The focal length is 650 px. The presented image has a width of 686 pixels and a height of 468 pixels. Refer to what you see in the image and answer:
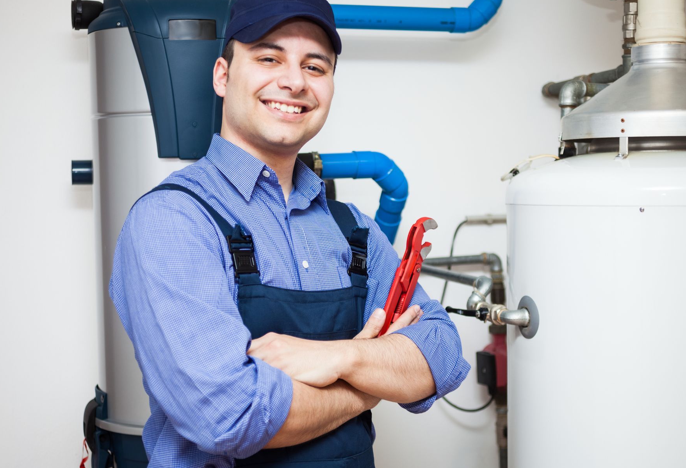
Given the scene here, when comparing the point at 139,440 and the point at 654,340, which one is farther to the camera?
the point at 139,440

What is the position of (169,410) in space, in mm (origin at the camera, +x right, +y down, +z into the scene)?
(-229, 234, 859)

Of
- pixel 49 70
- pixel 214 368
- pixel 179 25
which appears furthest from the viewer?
pixel 49 70

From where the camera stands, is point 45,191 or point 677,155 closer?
point 677,155

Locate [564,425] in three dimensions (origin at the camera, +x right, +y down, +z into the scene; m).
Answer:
(0.39, 0.34, 1.14)

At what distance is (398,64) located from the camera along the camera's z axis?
1925 mm

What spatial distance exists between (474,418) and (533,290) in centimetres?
102

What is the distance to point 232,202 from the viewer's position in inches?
41.3

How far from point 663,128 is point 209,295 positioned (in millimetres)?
799

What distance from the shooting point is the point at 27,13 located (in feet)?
5.48

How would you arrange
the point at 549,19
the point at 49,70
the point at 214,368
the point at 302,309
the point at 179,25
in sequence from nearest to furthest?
the point at 214,368 → the point at 302,309 → the point at 179,25 → the point at 49,70 → the point at 549,19

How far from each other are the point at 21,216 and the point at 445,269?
45.1 inches

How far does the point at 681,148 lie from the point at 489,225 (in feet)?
3.05

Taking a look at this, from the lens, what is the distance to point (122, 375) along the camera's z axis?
4.30 ft

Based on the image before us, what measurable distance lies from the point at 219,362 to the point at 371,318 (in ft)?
1.02

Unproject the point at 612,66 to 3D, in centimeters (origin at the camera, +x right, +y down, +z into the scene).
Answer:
(87, -54, 211)

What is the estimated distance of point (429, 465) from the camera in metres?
2.02

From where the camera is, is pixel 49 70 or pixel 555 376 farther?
pixel 49 70

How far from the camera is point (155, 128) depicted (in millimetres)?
1266

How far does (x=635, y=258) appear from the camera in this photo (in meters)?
1.04

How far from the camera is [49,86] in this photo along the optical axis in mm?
1684

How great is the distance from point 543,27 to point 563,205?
114cm

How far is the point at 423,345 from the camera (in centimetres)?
105
